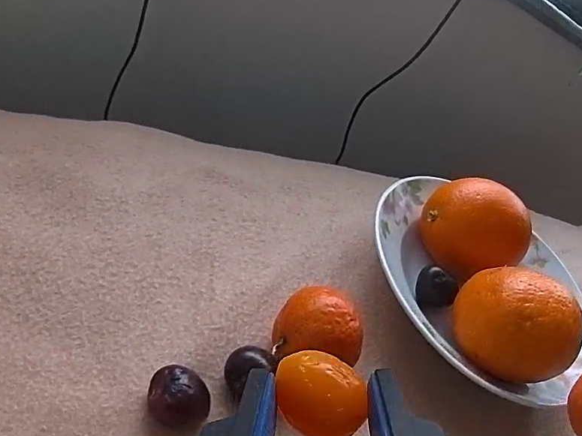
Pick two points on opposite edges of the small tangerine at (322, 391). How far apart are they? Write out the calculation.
Real span ≈ 2.3 cm
Edge pixels: (297, 431), (342, 361)
Span in the image = √((342 - 297)² + (431 - 361)²) = 83 px
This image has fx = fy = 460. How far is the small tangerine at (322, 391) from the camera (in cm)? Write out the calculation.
Depth = focal length · real span / span in the image = 460 · 2.3 / 83 = 12.7 cm
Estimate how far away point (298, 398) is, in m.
0.119
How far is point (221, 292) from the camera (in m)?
0.214
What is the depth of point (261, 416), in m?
0.100
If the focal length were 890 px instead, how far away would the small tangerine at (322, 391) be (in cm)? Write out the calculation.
Depth = focal length · real span / span in the image = 890 · 2.3 / 83 = 24.7 cm
